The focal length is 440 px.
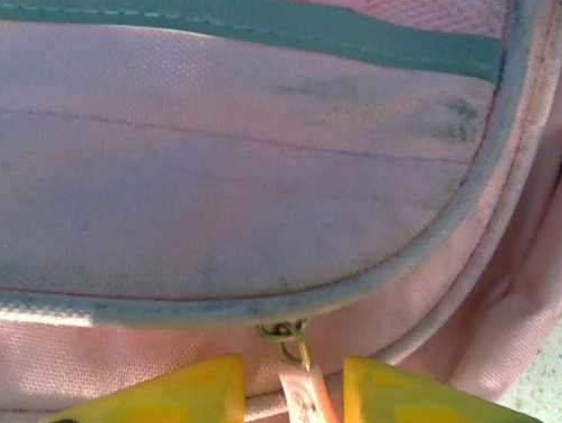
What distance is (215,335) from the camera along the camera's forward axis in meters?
0.09

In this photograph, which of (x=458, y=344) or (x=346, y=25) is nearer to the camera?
(x=346, y=25)

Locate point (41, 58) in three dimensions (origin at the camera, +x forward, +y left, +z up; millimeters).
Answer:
(76, 42, 27)

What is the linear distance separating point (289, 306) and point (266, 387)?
0.04 metres

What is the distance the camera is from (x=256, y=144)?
7.5 centimetres

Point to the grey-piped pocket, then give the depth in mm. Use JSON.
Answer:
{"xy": [209, 198], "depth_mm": 73}

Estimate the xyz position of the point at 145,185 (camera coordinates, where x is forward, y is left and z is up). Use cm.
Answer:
(7.3, 2.3, 0.4)

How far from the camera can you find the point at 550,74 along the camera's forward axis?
108 millimetres

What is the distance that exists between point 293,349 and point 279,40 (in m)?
0.06

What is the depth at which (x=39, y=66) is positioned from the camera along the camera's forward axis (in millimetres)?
76

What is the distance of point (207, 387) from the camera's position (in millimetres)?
74

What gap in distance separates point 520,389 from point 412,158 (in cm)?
15.2

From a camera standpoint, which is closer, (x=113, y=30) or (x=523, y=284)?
(x=113, y=30)

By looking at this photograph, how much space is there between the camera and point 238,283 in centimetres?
6.8

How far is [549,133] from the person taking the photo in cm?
11.6

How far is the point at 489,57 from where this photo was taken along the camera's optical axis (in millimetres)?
80
